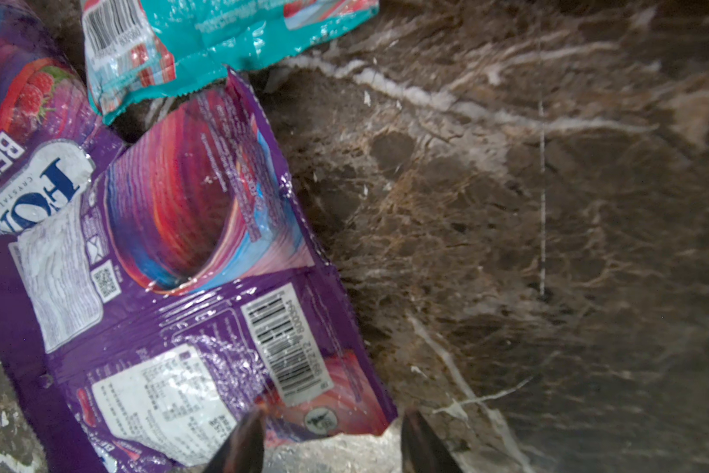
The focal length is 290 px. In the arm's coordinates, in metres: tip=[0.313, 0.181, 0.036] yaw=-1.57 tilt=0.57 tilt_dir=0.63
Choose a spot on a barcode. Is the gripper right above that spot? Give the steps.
Barcode: pixel (287, 345)
Where the gripper would land: (332, 419)
Offset right in the picture: about -0.013 m
Offset up in the picture: about 0.024 m
Picture right, in the arm's axes = (cos(yaw), sin(yaw)) = (cos(-1.57), sin(-1.57)) = (0.001, -1.000)
Picture up, in the arm's axes = (-sin(yaw), cos(yaw)) = (1.000, 0.001)
Move = offset right * picture right + offset up * picture up = -0.013 * (0.001, -1.000) + 0.024 * (1.000, 0.001) = (0.024, 0.013) m
Target = tip + move = (0.313, 0.181) + (0.024, 0.013) = (0.337, 0.194) m
Distance to move = sqrt(0.024^2 + 0.013^2) = 0.027 m
Lined up (within 0.02 m)? 0.027 >= 0.02, so no
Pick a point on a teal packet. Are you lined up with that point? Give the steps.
Teal packet: pixel (162, 48)
Where the gripper would land: (332, 419)
Offset right in the picture: about -0.063 m
Offset up in the picture: about 0.124 m
Picture right, in the arm's axes = (cos(yaw), sin(yaw)) = (cos(-1.57), sin(-1.57)) = (0.001, -1.000)
Picture up, in the arm's axes = (-sin(yaw), cos(yaw)) = (1.000, 0.001)
Move = offset right * picture right + offset up * picture up = -0.063 * (0.001, -1.000) + 0.124 * (1.000, 0.001) = (0.124, 0.063) m
Target = tip + move = (0.313, 0.181) + (0.124, 0.063) = (0.437, 0.244) m
Distance to move = sqrt(0.124^2 + 0.063^2) = 0.139 m
Lined up (within 0.02 m)? 0.139 >= 0.02, so no
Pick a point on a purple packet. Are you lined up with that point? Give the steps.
Purple packet: pixel (168, 311)
Where the gripper would land: (332, 419)
Offset right in the picture: about -0.054 m
Offset up in the picture: about 0.034 m
Picture right, in the arm's axes = (cos(yaw), sin(yaw)) = (cos(-1.57), sin(-1.57)) = (0.001, -1.000)
Picture up, in the arm's axes = (-sin(yaw), cos(yaw)) = (1.000, 0.001)
Move = offset right * picture right + offset up * picture up = -0.054 * (0.001, -1.000) + 0.034 * (1.000, 0.001) = (0.034, 0.054) m
Target = tip + move = (0.313, 0.181) + (0.034, 0.054) = (0.347, 0.235) m
Distance to move = sqrt(0.034^2 + 0.054^2) = 0.064 m
Lined up (within 0.02 m)? 0.064 >= 0.02, so no
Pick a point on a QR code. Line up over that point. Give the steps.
QR code: pixel (104, 278)
Where the gripper would land: (332, 419)
Offset right in the picture: about -0.080 m
Offset up in the picture: about 0.044 m
Picture right, in the arm's axes = (cos(yaw), sin(yaw)) = (cos(-1.57), sin(-1.57)) = (0.001, -1.000)
Picture up, in the arm's axes = (-sin(yaw), cos(yaw)) = (1.000, 0.001)
Move = offset right * picture right + offset up * picture up = -0.080 * (0.001, -1.000) + 0.044 * (1.000, 0.001) = (0.044, 0.080) m
Target = tip + move = (0.313, 0.181) + (0.044, 0.080) = (0.357, 0.261) m
Distance to move = sqrt(0.044^2 + 0.080^2) = 0.091 m
Lined up before moving (within 0.02 m)? 0.091 >= 0.02, so no
